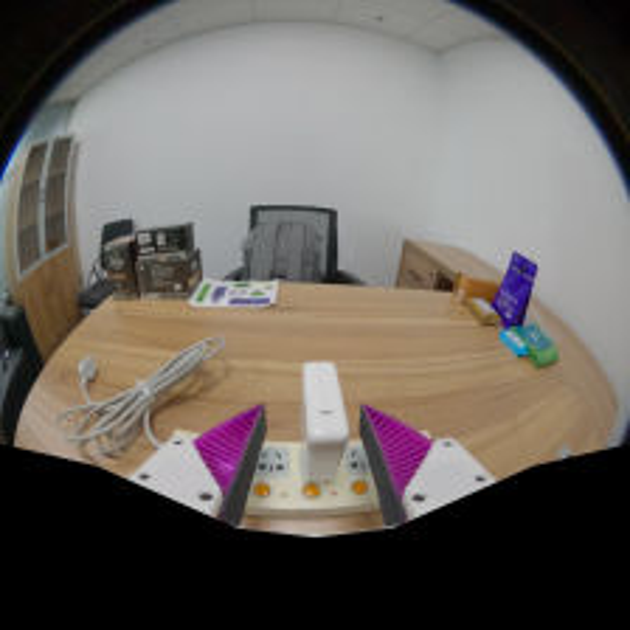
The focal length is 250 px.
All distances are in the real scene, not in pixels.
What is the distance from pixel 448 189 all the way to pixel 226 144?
5.128 feet

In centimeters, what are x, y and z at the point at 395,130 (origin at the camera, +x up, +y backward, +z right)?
(127.6, -128.3, 55.5)

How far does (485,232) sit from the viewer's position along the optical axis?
3.768 ft

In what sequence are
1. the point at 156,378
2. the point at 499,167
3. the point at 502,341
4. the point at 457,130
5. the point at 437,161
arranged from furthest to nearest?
the point at 437,161
the point at 457,130
the point at 499,167
the point at 502,341
the point at 156,378

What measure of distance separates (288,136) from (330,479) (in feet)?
5.547

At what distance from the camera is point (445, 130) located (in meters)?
1.255

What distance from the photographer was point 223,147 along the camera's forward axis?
1.244 m

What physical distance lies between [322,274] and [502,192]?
3.759 feet

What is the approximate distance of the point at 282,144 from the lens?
4.241 ft

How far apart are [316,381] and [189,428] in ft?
0.587

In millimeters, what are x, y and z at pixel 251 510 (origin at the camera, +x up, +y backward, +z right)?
(-165, -151, -54)

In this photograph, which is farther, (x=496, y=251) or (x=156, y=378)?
(x=496, y=251)

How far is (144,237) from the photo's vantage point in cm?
41.9

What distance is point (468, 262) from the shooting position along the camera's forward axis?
1045mm

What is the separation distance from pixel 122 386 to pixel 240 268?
0.803 meters

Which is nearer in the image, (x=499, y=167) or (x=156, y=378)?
(x=156, y=378)

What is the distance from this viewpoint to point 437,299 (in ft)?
2.013

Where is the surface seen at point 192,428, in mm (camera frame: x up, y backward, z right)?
(-133, -237, -143)

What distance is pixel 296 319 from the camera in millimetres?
472

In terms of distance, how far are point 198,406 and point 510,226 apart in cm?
148.7

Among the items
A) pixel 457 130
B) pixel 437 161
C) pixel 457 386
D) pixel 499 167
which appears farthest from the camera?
pixel 437 161

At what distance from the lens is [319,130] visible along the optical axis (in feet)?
4.147

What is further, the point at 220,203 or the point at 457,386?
the point at 220,203
